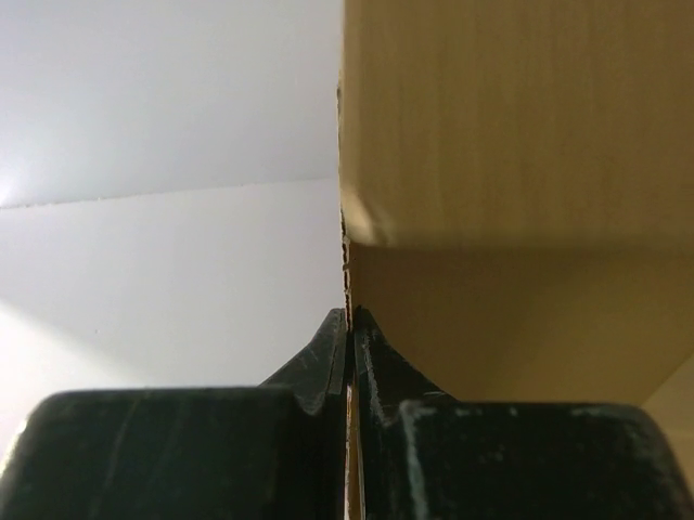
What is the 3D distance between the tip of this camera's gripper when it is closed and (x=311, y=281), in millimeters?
720

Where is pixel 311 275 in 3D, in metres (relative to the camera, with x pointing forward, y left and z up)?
(0.868, 0.089, -0.018)

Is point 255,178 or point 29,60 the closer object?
point 29,60

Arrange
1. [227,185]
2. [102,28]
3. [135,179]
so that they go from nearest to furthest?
[102,28]
[135,179]
[227,185]

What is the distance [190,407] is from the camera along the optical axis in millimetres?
33

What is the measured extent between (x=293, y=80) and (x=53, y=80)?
0.32 m

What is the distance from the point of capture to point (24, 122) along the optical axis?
0.64m

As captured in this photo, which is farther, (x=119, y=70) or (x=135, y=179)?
(x=135, y=179)

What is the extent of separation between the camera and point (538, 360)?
0.23 metres

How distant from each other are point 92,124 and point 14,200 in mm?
355

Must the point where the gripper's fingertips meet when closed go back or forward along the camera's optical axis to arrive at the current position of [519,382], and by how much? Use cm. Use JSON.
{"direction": "forward", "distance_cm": 9.0}

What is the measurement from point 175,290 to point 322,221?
0.33m

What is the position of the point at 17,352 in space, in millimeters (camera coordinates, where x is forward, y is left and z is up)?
(801, 642, -164)

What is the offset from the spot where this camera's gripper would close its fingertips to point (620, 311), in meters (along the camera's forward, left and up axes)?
(0.061, -0.134, -0.004)

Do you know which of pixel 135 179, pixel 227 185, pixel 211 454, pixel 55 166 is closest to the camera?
pixel 211 454

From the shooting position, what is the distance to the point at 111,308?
83.1cm

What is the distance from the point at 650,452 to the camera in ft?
0.10

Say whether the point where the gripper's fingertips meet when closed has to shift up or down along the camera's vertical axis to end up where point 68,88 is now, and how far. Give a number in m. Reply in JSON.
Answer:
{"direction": "up", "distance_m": 0.265}

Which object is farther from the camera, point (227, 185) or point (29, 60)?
point (227, 185)

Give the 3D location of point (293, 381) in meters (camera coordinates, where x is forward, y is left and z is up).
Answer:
(0.083, 0.012, -0.023)

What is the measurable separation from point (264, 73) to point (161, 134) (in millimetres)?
227

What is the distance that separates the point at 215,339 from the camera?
82.6 centimetres

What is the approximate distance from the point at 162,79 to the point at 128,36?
7.8 cm

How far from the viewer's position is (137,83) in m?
0.59

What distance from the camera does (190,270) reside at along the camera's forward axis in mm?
859

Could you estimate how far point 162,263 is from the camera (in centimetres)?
85.9

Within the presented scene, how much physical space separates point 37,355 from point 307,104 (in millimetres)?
691
